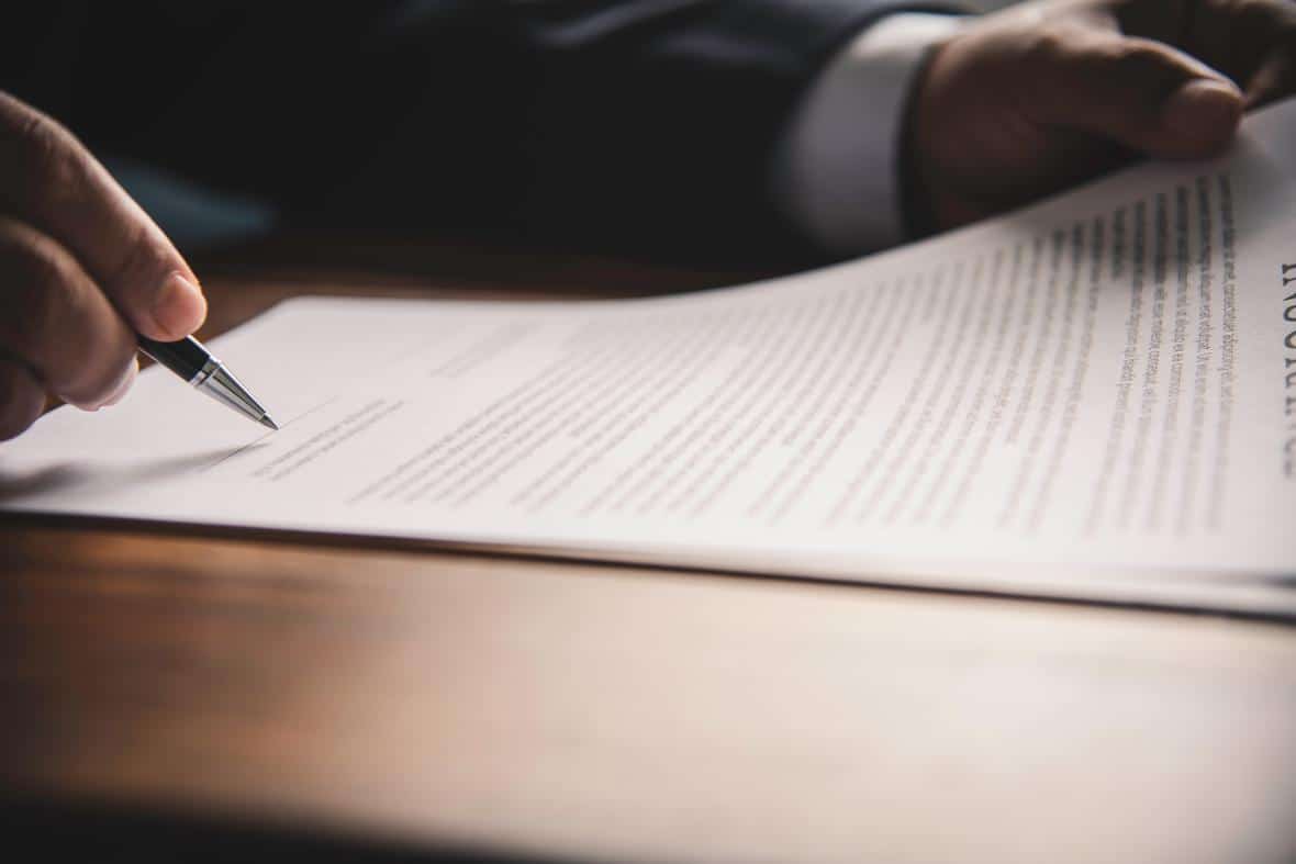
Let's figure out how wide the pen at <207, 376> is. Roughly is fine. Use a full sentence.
The pen at <207, 376> measures 1 centimeter across.
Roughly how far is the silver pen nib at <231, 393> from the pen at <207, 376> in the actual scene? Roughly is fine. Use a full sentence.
distance from the silver pen nib at <231, 393> to the pen at <207, 376> is roughly 1 centimeter
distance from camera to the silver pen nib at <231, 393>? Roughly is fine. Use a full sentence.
The depth of the silver pen nib at <231, 393> is 42 centimeters.
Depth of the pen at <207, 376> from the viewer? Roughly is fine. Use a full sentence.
The pen at <207, 376> sits 42 centimeters from the camera.
